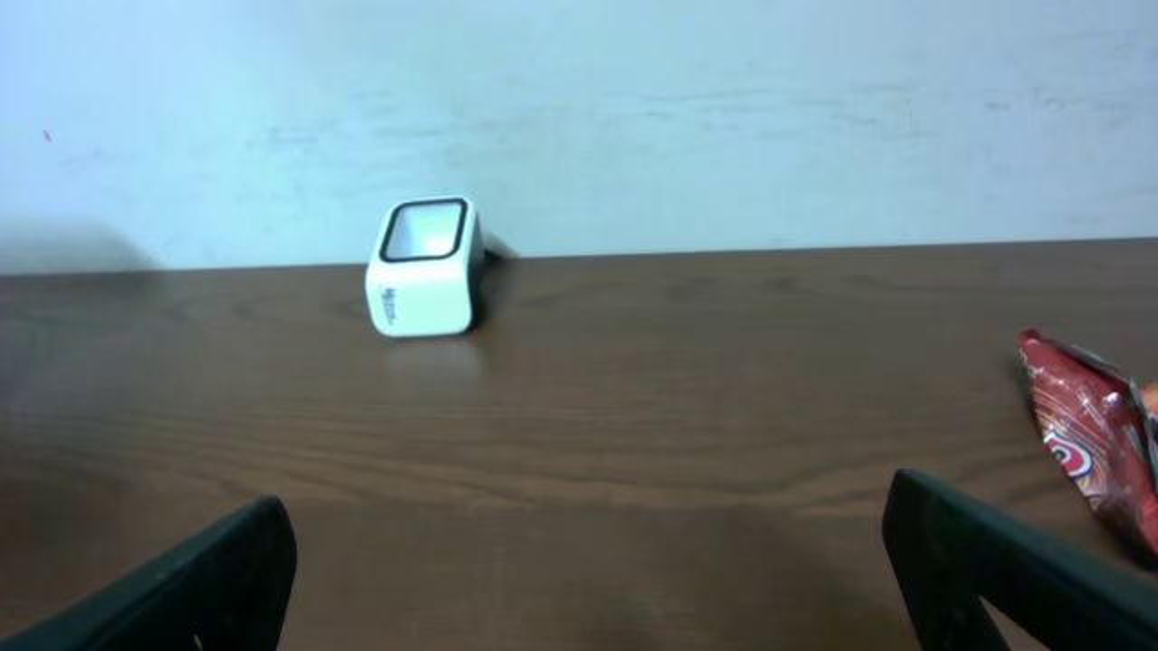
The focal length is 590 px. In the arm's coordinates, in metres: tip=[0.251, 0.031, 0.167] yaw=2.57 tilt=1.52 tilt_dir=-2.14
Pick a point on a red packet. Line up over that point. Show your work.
Red packet: at (1088, 398)
Where the gripper would land: below the image
Offset right in the image ≈ 0.279 m
Offset up in the image ≈ 0.207 m
Image right, in the arm's axes = (cos(yaw), sin(yaw)) = (cos(2.57), sin(2.57)) = (-0.841, 0.541)
Image up, in the arm's axes = (-sin(yaw), cos(yaw)) = (-0.541, -0.841)
Move = offset right × image right + offset up × image up = 0.279 × (-0.841, 0.541) + 0.207 × (-0.541, -0.841) = (-0.347, -0.023) m
New position = tip + move = (0.251, 0.031) + (-0.347, -0.023) = (-0.096, 0.008) m
Length of the move = √((-0.347)² + (-0.023)²) = 0.348 m
Lined up before the move (within 0.02 m)? 0.348 ≥ 0.02, so no
